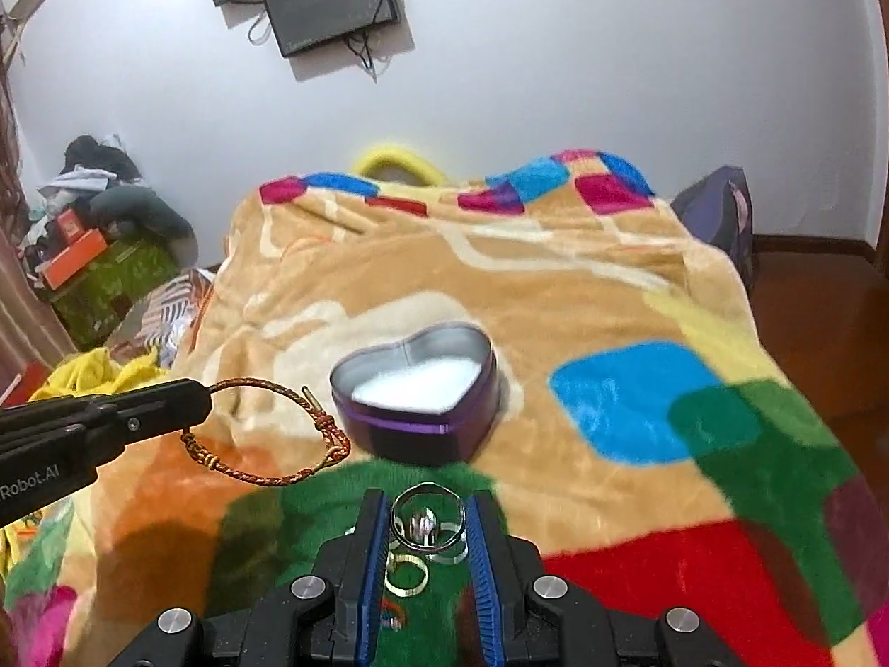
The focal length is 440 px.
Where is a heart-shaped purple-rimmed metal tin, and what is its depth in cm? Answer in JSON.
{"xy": [417, 437], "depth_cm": 21.7}
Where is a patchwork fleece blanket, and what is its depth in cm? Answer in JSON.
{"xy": [664, 466], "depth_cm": 18.5}
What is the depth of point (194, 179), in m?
1.416
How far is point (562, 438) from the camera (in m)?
0.220
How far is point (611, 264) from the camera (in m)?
0.403
